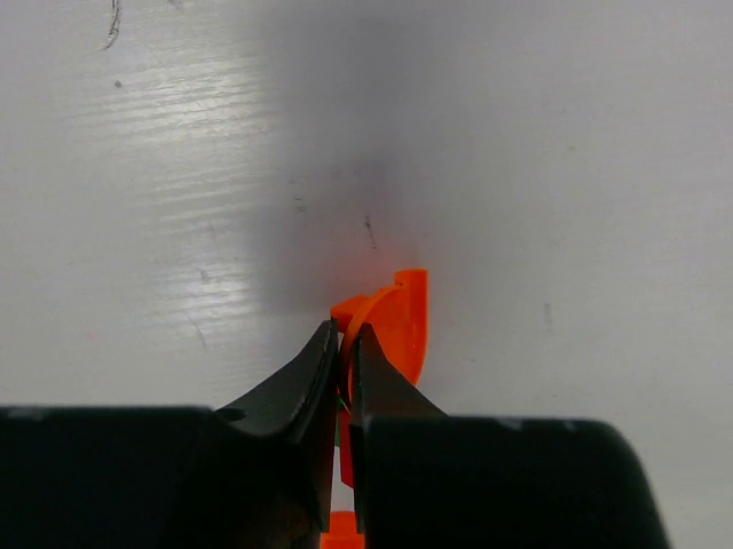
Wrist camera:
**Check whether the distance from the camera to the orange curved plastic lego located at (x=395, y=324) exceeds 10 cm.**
yes

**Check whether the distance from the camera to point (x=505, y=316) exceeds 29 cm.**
no

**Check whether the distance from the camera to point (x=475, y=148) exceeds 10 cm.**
yes

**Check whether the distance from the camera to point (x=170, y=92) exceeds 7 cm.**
yes

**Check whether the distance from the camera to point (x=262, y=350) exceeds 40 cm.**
no

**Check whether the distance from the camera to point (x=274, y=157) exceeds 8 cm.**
yes

